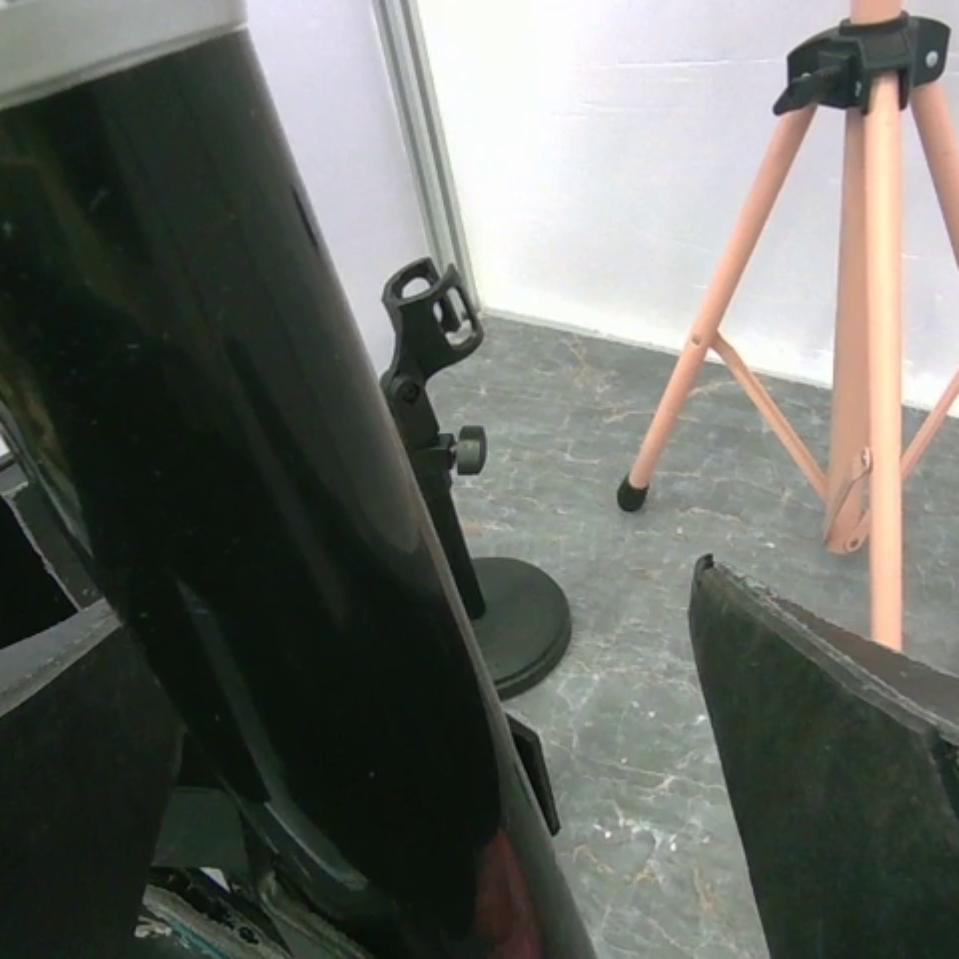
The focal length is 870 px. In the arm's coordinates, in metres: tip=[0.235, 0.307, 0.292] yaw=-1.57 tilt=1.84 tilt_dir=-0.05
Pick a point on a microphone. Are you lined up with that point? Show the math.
Microphone: pixel (50, 134)
Going straight down, the gripper lands: below the picture
Offset right in the picture ≈ -0.011 m
Offset up in the picture ≈ -0.045 m (as if seen from straight overhead; perspective puts the point's pixel above the landing spot)
Picture right, in the arm's axes = (cos(yaw), sin(yaw)) = (cos(-1.57), sin(-1.57)) = (0.001, -1.000)
Picture up, in the arm's axes = (-sin(yaw), cos(yaw)) = (1.000, 0.001)
Move = offset right · picture right + offset up · picture up = -0.011 · (0.001, -1.000) + (-0.045) · (1.000, 0.001) = (-0.045, 0.011) m
Target = tip + move = (0.235, 0.307) + (-0.045, 0.011) = (0.190, 0.318) m
Distance to move = √((-0.045)² + 0.011²) = 0.046 m
Lined up (within 0.02 m)? 0.046 ≥ 0.02, so no
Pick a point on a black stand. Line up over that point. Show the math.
Black stand: pixel (514, 598)
Going straight down, the gripper lands: below the picture
Offset right in the picture ≈ -0.015 m
Offset up in the picture ≈ 0.285 m
Picture right, in the arm's axes = (cos(yaw), sin(yaw)) = (cos(-1.57), sin(-1.57)) = (0.001, -1.000)
Picture up, in the arm's axes = (-sin(yaw), cos(yaw)) = (1.000, 0.001)
Move = offset right · picture right + offset up · picture up = -0.015 · (0.001, -1.000) + 0.285 · (1.000, 0.001) = (0.285, 0.015) m
Target = tip + move = (0.235, 0.307) + (0.285, 0.015) = (0.520, 0.322) m
Distance to move = √(0.285² + 0.015²) = 0.285 m
Lined up to begin with (within 0.02 m)? 0.285 ≥ 0.02, so no
